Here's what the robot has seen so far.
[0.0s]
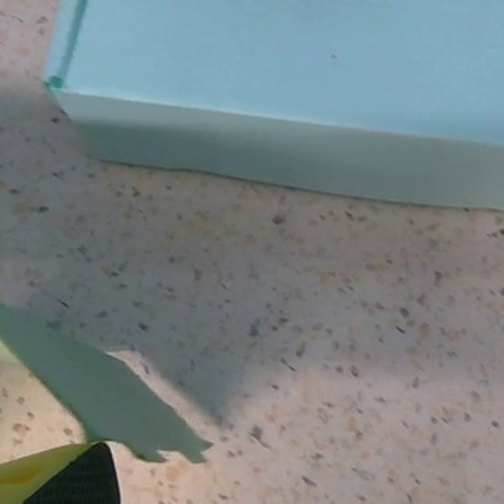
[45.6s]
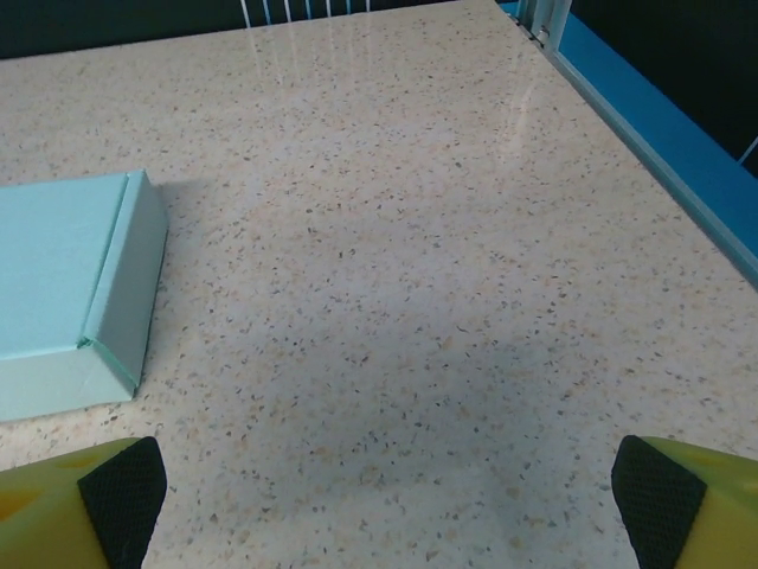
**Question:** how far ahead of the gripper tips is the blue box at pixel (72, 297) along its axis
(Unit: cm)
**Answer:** 9.6

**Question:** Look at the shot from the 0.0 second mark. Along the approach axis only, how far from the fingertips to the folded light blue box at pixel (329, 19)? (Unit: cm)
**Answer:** 11.8

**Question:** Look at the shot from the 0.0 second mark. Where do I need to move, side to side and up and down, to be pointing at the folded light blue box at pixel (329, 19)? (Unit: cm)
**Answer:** left by 0.6, up by 5.2

